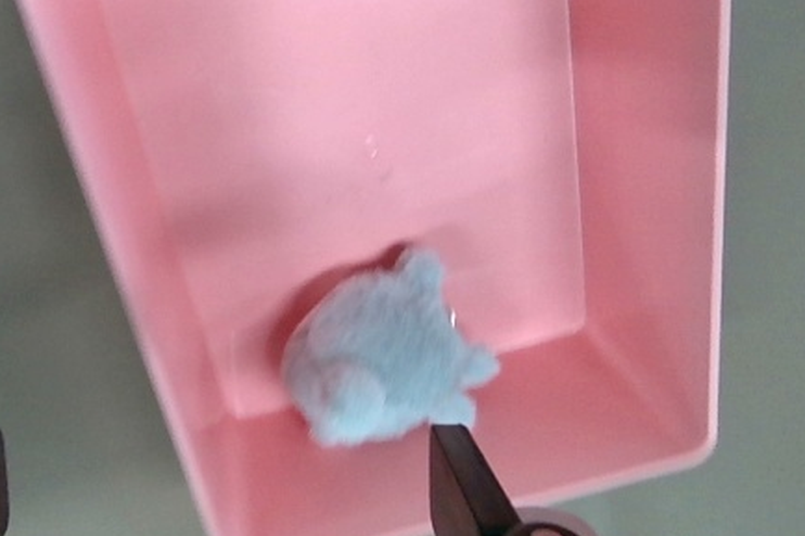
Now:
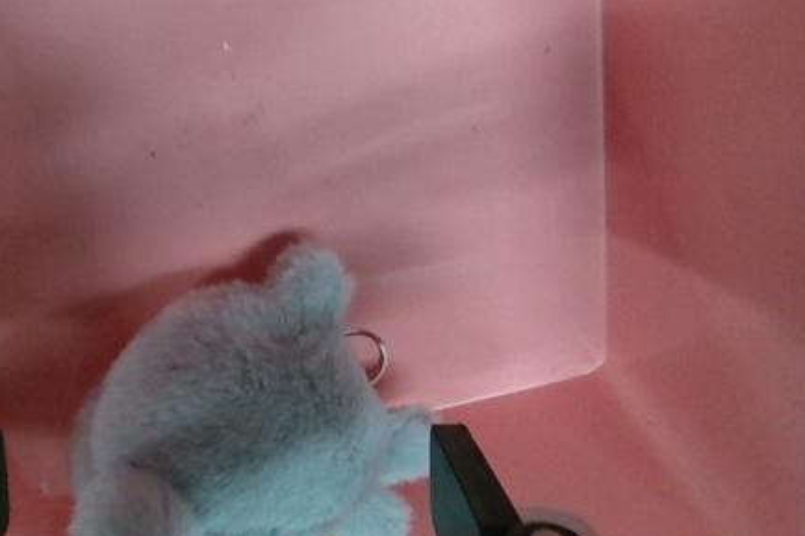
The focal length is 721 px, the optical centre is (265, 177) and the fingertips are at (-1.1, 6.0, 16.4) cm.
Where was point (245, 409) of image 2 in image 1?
[399, 334]
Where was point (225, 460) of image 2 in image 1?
[391, 358]
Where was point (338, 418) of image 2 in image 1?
[443, 342]
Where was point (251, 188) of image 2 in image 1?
[383, 217]
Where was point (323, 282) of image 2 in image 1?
[430, 268]
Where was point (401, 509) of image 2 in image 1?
[471, 402]
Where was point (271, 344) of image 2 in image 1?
[406, 301]
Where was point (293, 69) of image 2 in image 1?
[408, 151]
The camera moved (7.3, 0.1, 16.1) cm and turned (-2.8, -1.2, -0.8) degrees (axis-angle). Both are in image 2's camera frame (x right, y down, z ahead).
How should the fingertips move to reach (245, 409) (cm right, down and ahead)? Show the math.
In image 1: (399, 334)
Lens distortion: small
Without the rotation = (399, 334) rotated by (2.8, 1.2, 0.8) degrees = (411, 300)
Disparity in x = 411 − 245 = 166 px
Pixels from centre = 411 − 265 = 146 px
Depth = (focal length × move right − pixels from centre × move ahead) / disparity = (721 × 7.3 − 146 × 16.1) / 166 = (5263.3 − 2350.6) / 166 = 2912.7 / 166 = 17.5 cm
Right of the camera = (x − centre x) × depth / focal length = (245 − 265) × 17.5 / 721 = -0.5 cm
Down from the camera = (y − centre y) × depth / focal length = (409 − 177) × 17.5 / 721 = 5.6 cm
Offset = (right, down, depth) − fingertips = (-0.5, 5.6, 17.5) − (-1.1, 6.0, 16.4) = (0.6, -0.4, 1.1) cm
Is that point where the fingertips would close? maybe
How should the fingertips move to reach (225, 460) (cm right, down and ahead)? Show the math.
In image 1: (391, 358)
Lens distortion: small
Without the rotation = (391, 358) rotated by (2.8, 1.2, 0.8) degrees = (403, 323)
Disparity in x = 403 − 225 = 178 px
Pixels from centre = 403 − 265 = 138 px
Depth = (focal length × move right − pixels from centre × move ahead) / disparity = (721 × 7.3 − 138 × 16.1) / 178 = (5263.3 − 2221.8) / 178 = 3041.5 / 178 = 17.1 cm
Right of the camera = (x − centre x) × depth / focal length = (225 − 265) × 17.1 / 721 = -0.9 cm
Down from the camera = (y − centre y) × depth / focal length = (460 − 177) × 17.1 / 721 = 6.7 cm
Offset = (right, down, depth) − fingertips = (-0.9, 6.7, 17.1) − (-1.1, 6.0, 16.4) = (0.2, 0.7, 0.7) cm
Is that point where the fingertips would close? maybe
